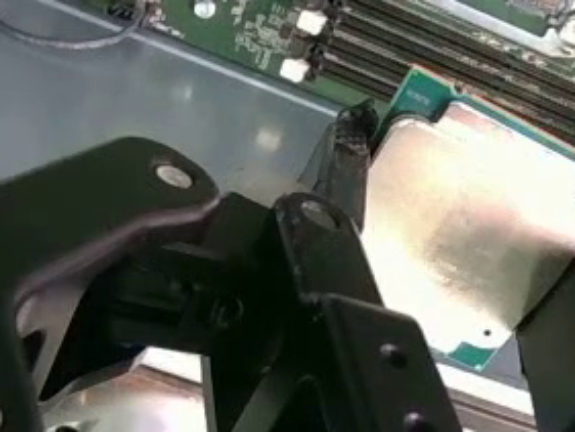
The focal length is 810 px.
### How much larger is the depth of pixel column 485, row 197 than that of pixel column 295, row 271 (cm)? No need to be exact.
From the camera, pixel column 485, row 197 is more distant than pixel column 295, row 271 by 4 centimetres.

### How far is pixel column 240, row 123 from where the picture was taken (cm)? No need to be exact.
The range from the camera to pixel column 240, row 123 is 30 centimetres.

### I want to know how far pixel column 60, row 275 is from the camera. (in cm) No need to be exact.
The distance from the camera to pixel column 60, row 275 is 9 centimetres.

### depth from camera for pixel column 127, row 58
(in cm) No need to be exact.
Pixel column 127, row 58 sits 32 centimetres from the camera.

